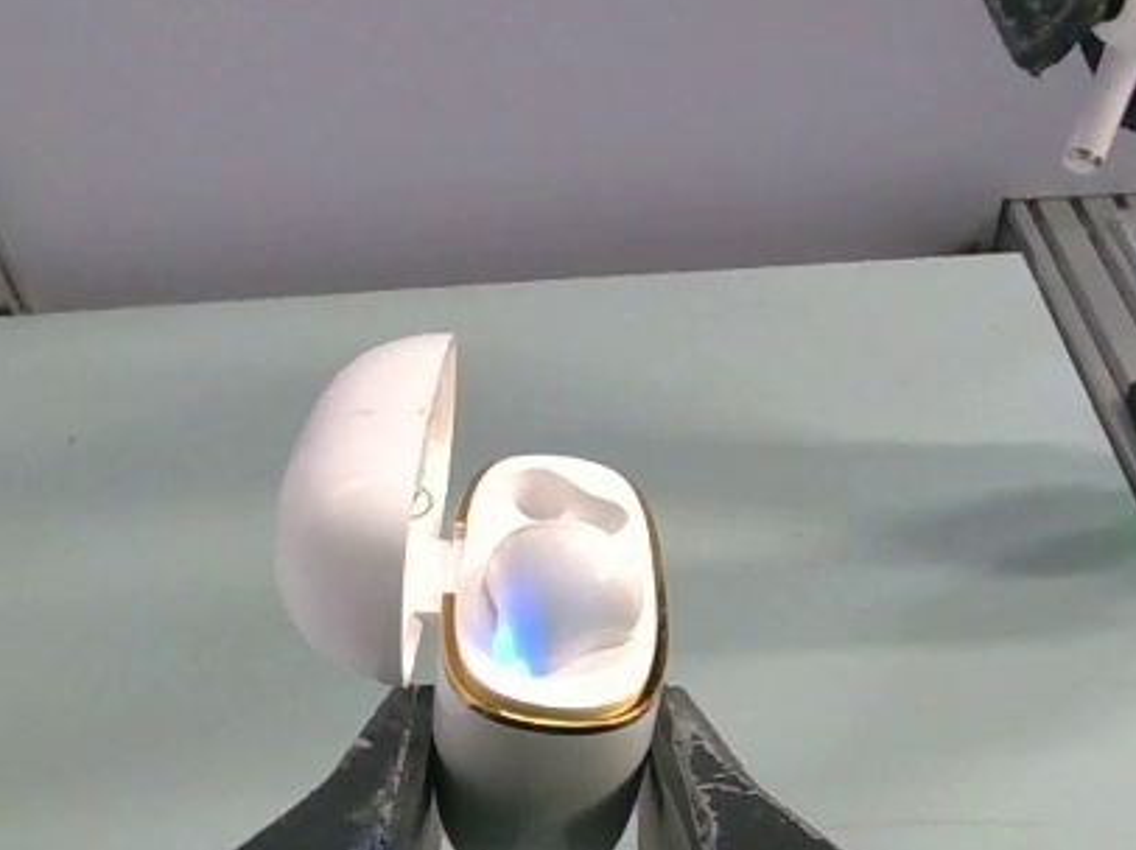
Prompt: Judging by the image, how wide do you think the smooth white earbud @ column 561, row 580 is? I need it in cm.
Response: Around 1.5 centimeters across.

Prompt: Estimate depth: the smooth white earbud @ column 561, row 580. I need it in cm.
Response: Around 11.7 centimeters.

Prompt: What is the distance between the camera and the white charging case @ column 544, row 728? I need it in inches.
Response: Approximately 4.4 inches.

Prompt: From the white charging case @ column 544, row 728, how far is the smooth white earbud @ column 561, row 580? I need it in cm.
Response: I'd say 1.5 centimeters.

